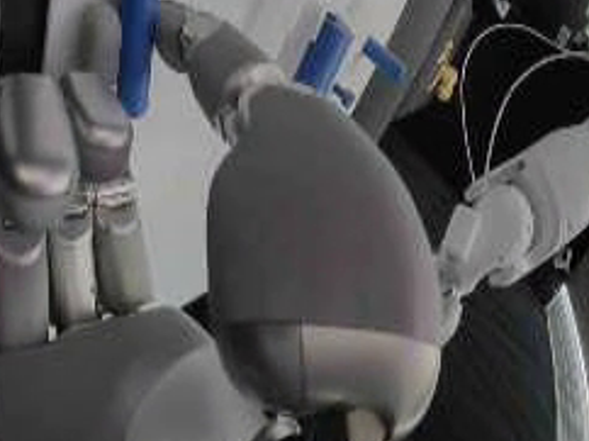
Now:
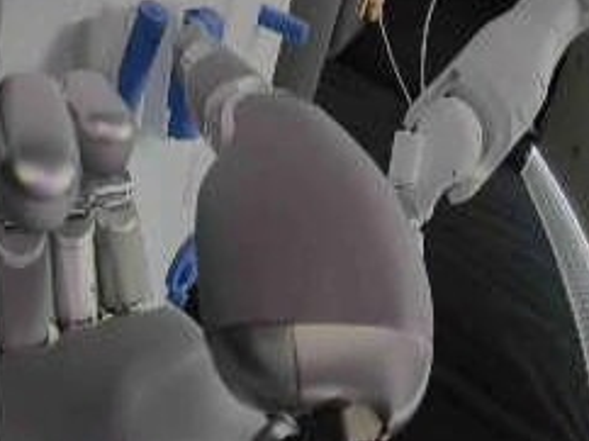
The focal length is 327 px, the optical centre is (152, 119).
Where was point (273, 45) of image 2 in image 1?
[367, 74]
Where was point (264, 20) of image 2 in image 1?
[367, 50]
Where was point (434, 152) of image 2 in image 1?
[487, 233]
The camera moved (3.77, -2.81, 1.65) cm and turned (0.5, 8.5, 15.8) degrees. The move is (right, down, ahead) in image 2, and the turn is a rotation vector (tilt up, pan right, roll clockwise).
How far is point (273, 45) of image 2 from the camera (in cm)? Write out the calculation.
Match in image 1: (367, 74)
Lens distortion: too large to triangulate
Depth: about 33.4 cm
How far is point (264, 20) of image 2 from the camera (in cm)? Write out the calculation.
Match in image 1: (367, 50)
Lens distortion: too large to triangulate
Depth: about 26.3 cm
